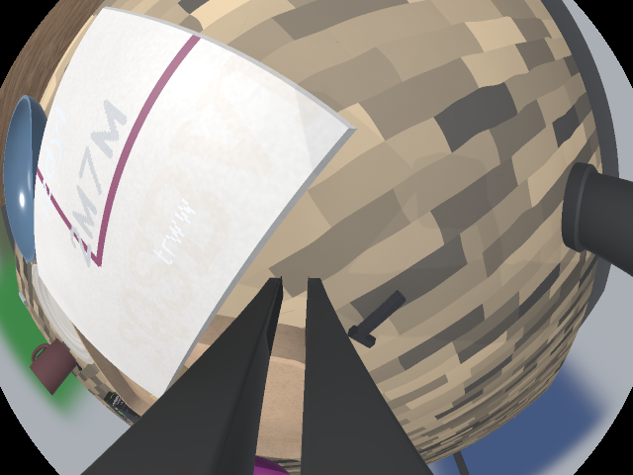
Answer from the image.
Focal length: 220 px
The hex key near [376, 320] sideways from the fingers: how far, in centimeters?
right 4.6 centimeters
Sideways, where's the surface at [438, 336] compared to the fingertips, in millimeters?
right 104 millimeters
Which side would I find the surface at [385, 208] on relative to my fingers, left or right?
right
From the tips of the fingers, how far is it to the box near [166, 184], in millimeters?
93 millimeters
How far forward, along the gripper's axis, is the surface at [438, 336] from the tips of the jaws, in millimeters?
8 millimeters
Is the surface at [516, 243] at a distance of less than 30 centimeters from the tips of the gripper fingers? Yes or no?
yes
